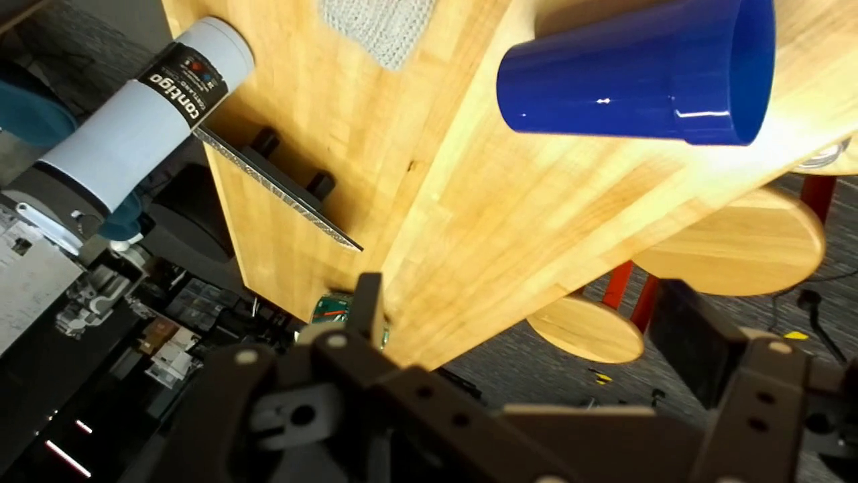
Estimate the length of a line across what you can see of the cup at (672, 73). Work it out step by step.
True span ≈ 16.1 cm
Edges: (497, 73), (773, 73)
Span in the image = 773 - 497 = 276 px
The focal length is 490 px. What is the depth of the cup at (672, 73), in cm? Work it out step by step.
Depth = focal length * true span / span in the image = 490 * 16.1 / 276 = 28.6 cm
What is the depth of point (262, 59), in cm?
56.5
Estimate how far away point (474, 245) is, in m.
0.66
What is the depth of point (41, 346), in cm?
609.5
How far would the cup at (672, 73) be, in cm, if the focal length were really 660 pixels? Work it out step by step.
Depth = focal length * true span / span in the image = 660 * 16.1 / 276 = 38.5 cm
